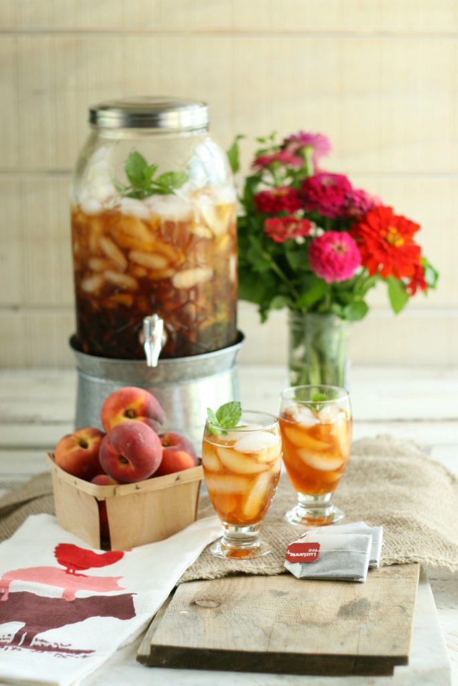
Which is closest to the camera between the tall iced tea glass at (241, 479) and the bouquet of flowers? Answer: The tall iced tea glass.
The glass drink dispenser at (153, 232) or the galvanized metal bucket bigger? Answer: The glass drink dispenser.
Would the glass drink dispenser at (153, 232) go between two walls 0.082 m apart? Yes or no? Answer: No.
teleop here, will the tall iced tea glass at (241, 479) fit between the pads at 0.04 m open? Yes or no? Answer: No.
